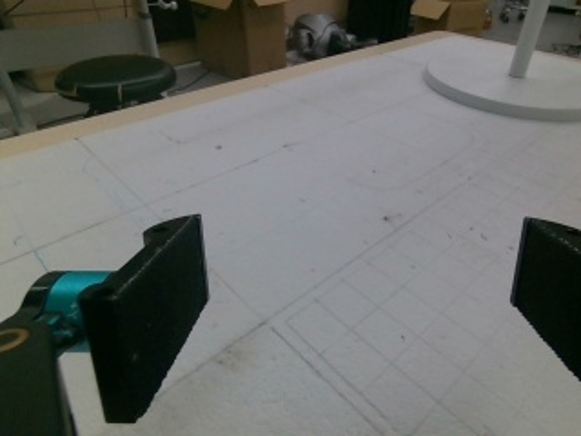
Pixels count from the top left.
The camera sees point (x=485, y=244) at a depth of 0.23 m.
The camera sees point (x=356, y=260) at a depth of 0.22 m.
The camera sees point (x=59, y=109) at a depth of 1.99 m.
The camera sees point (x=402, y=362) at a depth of 0.17 m.
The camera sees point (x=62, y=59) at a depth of 1.71 m.
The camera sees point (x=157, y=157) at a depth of 0.32 m.
